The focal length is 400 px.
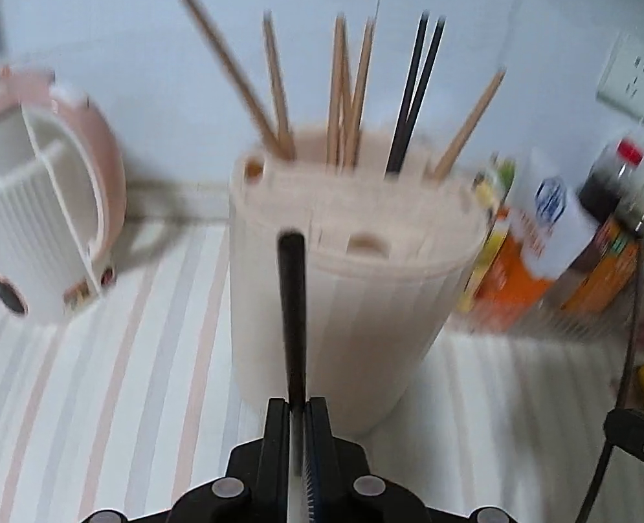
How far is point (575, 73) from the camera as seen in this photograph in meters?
0.323

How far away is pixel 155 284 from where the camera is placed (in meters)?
0.391

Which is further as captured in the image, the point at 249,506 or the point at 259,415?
the point at 259,415

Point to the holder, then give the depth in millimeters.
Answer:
(343,306), 178 millimeters

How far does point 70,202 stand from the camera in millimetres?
287

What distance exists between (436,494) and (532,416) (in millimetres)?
137

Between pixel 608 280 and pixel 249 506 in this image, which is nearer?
pixel 249 506

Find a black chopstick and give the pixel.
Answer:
[293, 312]

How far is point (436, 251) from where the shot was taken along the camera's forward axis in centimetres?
17.7

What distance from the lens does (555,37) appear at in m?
0.299

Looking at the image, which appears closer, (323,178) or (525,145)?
(323,178)

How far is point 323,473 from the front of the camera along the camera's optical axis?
76mm

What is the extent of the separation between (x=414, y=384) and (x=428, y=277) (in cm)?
21.0

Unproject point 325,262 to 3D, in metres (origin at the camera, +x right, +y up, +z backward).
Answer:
(0.002, 0.000, -0.165)

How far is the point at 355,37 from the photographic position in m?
0.323

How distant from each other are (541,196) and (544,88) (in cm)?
13.4

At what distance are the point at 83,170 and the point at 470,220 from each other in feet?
0.965

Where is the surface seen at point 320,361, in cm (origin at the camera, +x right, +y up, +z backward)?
(0.0, -5.4, -21.1)

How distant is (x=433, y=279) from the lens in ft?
0.567
